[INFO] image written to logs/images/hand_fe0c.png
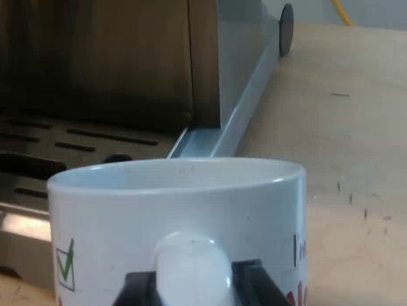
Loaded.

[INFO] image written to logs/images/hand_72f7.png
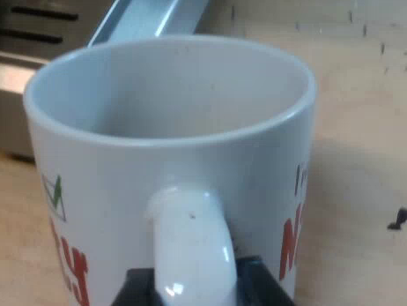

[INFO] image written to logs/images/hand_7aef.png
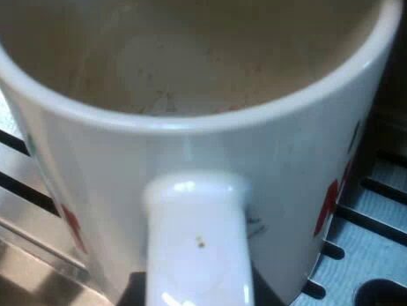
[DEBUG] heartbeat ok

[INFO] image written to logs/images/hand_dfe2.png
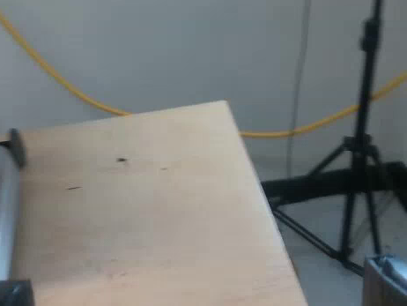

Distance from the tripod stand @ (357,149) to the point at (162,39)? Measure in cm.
50 cm

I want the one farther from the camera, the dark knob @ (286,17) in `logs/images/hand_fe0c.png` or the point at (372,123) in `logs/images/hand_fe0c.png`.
the dark knob @ (286,17) in `logs/images/hand_fe0c.png`

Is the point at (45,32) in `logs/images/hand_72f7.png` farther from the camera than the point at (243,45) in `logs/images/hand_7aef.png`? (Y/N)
Y

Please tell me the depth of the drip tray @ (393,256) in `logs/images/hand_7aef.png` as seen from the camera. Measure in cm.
18 cm

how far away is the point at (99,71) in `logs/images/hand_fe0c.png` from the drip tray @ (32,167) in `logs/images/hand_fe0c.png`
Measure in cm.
8 cm

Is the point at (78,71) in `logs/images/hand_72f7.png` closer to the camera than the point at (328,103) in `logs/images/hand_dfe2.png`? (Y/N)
Y

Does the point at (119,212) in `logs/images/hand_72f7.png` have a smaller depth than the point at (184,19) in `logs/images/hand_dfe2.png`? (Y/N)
Y

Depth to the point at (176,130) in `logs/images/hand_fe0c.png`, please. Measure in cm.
37 cm

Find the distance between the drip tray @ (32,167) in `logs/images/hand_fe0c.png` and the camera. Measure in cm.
35 cm

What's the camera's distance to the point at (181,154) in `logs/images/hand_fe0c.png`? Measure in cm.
35 cm

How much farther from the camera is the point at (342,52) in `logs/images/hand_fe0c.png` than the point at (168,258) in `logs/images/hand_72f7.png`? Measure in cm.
46 cm

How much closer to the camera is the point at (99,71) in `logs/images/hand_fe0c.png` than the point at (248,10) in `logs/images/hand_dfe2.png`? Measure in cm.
81 cm

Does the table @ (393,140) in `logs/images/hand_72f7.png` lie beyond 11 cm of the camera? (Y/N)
Y

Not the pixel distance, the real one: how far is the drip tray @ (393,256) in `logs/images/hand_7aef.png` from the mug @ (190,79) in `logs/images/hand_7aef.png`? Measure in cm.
9 cm

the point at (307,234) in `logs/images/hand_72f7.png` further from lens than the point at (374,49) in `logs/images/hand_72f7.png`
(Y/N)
N

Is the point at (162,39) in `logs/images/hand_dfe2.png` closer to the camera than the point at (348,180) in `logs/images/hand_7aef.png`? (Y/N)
N

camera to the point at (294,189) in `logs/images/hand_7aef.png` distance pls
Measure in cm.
11 cm

